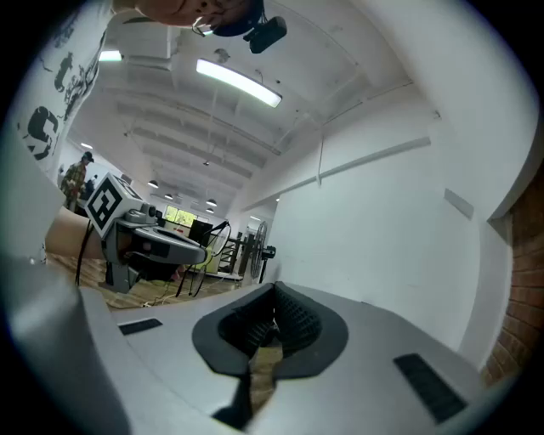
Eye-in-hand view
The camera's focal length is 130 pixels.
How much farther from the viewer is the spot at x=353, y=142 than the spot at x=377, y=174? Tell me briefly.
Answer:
0.4 meters more distance.
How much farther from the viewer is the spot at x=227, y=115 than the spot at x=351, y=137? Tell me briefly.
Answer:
0.9 meters more distance.
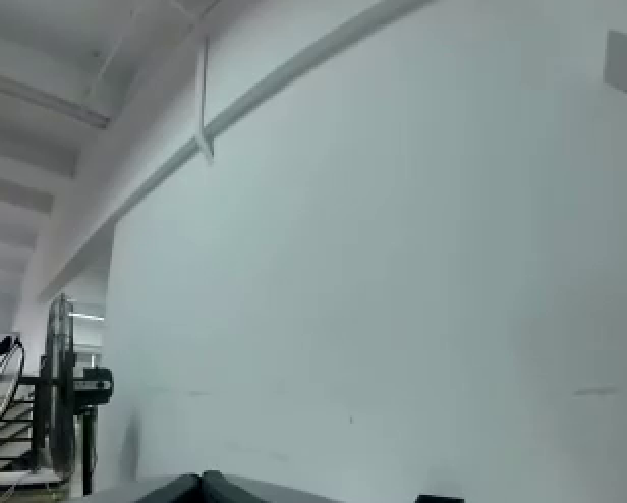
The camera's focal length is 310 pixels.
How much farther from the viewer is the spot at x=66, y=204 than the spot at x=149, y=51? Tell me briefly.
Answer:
0.7 meters more distance.
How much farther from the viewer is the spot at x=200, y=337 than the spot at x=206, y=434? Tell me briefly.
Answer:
0.2 meters more distance.
